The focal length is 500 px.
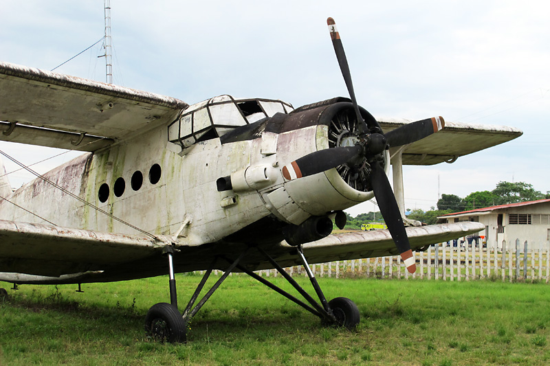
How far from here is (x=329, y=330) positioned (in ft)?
25.8

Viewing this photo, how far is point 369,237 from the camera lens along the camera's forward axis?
32.1 ft

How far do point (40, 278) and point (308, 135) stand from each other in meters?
6.72

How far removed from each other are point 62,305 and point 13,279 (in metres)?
1.39

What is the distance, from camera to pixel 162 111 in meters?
8.59

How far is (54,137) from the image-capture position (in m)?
9.49

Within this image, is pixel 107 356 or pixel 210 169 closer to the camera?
pixel 107 356

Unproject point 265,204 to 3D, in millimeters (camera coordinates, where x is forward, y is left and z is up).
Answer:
(7109, 132, -302)

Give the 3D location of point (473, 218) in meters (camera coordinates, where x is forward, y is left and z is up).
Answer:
(44.62, -17.67, -3.12)

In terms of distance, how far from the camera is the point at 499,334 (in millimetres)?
7543

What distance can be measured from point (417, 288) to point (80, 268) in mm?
9330

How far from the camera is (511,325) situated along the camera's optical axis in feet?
26.6

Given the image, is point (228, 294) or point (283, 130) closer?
point (283, 130)

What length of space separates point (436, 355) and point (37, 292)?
11.6 m

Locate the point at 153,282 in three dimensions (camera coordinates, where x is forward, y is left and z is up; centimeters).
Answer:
(1709, 414, -340)

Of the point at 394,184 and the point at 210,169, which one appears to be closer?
the point at 210,169

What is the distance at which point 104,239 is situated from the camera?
7047mm

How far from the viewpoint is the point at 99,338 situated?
287 inches

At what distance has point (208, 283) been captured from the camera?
16328 mm

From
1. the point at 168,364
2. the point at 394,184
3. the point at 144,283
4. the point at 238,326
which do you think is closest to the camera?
the point at 168,364

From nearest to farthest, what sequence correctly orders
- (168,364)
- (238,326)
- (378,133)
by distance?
(168,364) → (378,133) → (238,326)

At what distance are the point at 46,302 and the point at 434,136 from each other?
386 inches

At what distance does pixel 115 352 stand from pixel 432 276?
1307cm
